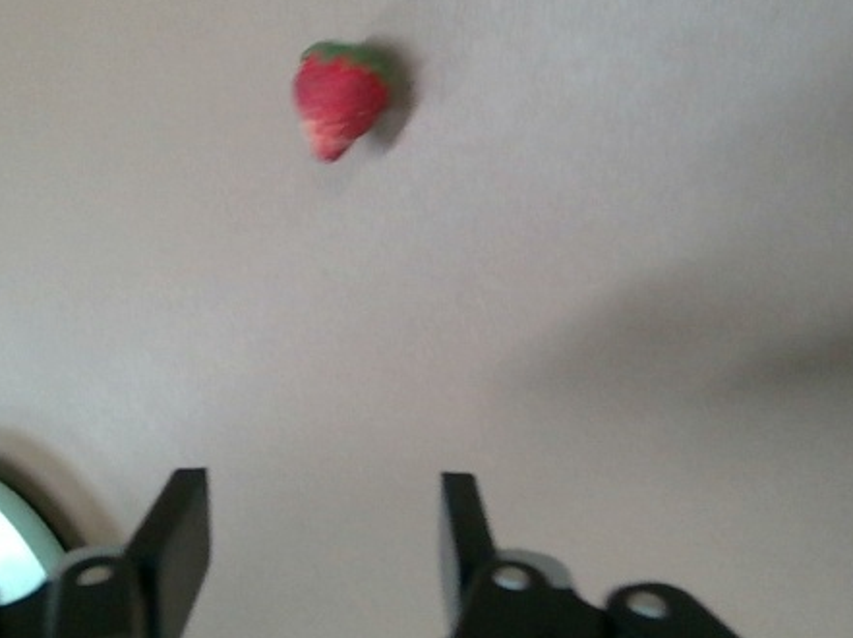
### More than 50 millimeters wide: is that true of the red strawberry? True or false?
false

